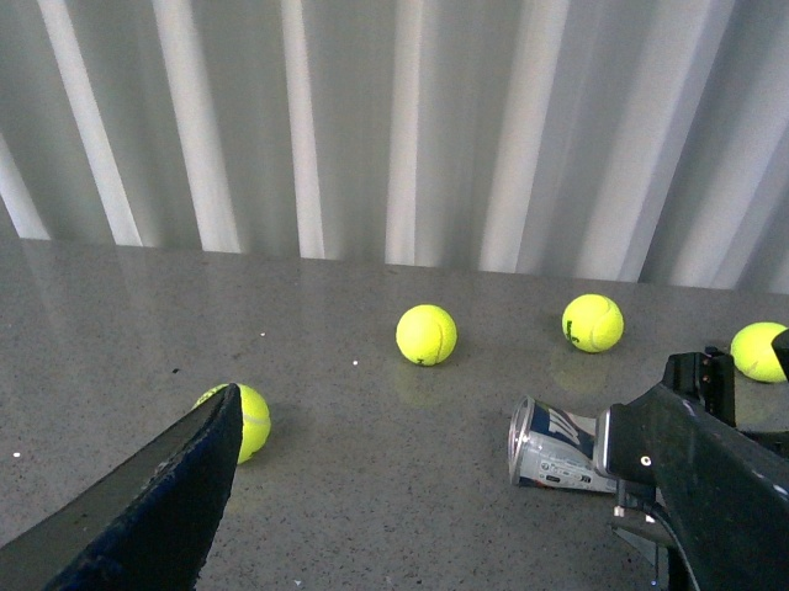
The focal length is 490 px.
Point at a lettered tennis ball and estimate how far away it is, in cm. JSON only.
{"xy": [593, 323], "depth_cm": 56.9}
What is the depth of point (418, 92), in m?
0.625
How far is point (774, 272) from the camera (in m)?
0.738
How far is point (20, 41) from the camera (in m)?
0.646
